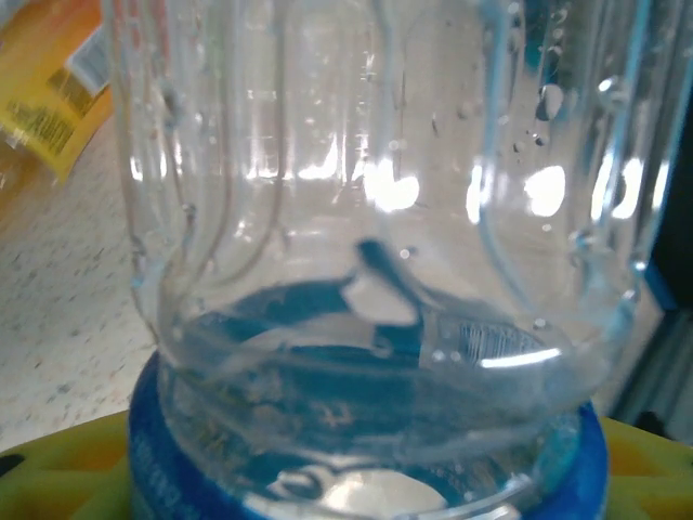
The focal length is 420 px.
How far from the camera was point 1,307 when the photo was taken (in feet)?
0.64

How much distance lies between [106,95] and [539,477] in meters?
0.24

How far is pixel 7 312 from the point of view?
7.70 inches

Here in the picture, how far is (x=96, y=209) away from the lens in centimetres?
23.0

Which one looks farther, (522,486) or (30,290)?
(30,290)

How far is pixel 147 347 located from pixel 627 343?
48.6cm

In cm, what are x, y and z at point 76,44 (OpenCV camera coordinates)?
(-12.5, -9.9, 19.2)

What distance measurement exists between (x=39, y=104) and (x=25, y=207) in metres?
0.06

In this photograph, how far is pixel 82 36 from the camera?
0.20m

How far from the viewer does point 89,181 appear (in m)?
0.23

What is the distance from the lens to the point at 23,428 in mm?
185

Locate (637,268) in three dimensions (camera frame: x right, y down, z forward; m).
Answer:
(0.366, 0.011, 0.525)

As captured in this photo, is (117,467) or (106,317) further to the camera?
(106,317)

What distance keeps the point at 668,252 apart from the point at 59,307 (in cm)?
67.2

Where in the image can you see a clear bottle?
(379, 217)

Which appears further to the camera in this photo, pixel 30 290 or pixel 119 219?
pixel 119 219

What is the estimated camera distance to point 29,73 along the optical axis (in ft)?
0.58

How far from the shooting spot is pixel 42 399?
192mm
